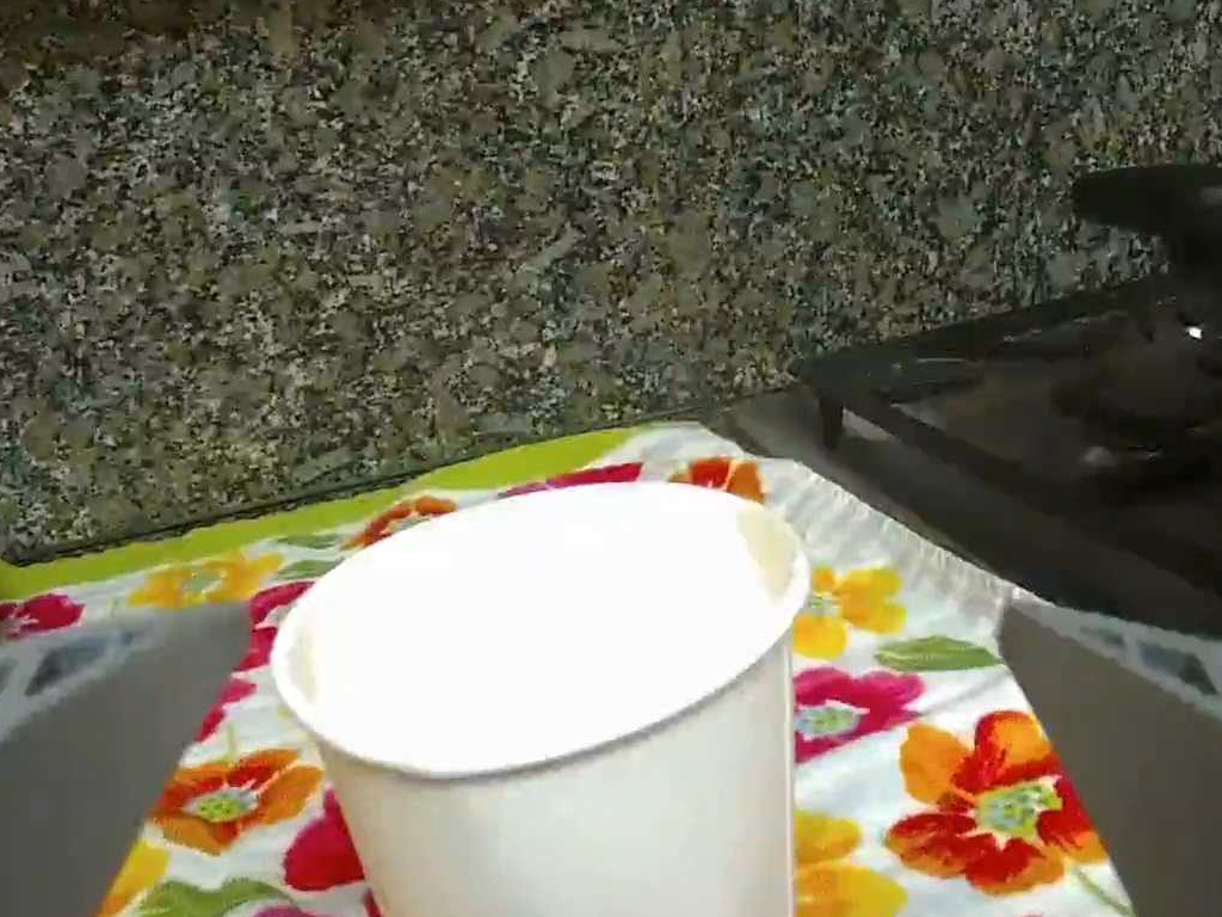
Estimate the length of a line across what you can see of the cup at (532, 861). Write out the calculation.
Actual size ≈ 6.4 cm
Edges: (361, 856), (791, 869)
Apparent size = √((791 - 361)² + (869 - 856)²) = 430 px
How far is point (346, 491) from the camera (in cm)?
62.1
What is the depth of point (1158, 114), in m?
0.729
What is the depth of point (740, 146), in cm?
65.4
